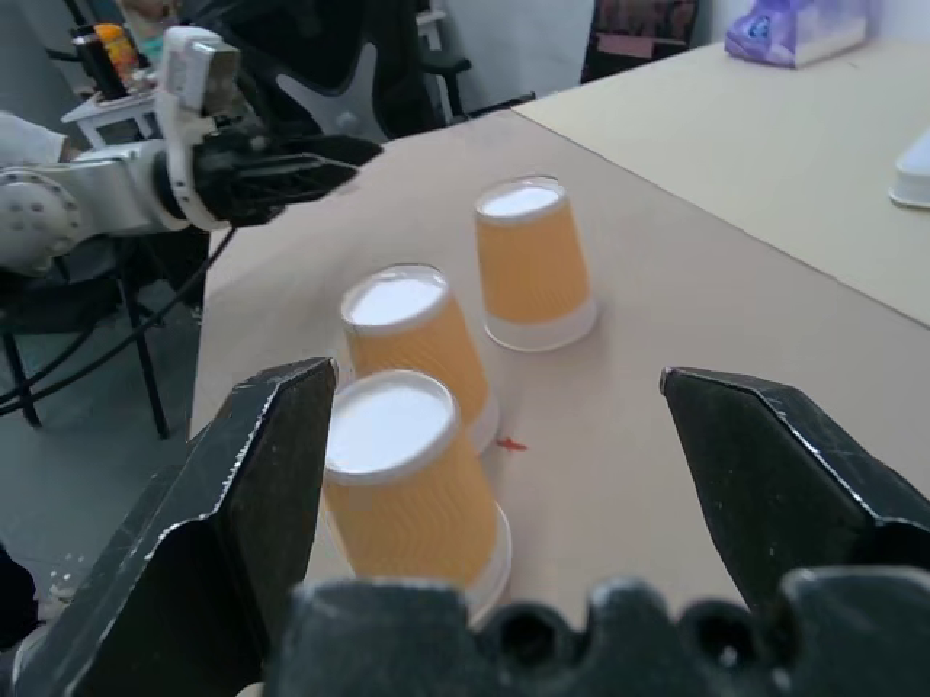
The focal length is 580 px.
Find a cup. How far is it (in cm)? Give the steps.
Position in the image: (541, 308)
Endpoints: (508, 181), (548, 349)
Size in pixels = √((548 − 508)² + (349 − 181)²) = 173 px
Physical size ≈ 10.2 cm
Distance from the camera = focal length × physical size ÷ size in pixels = 580 × 10.2 ÷ 173 = 34.2 cm
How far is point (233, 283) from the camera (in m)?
0.51
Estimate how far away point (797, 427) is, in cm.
6.9
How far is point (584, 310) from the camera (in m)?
0.34
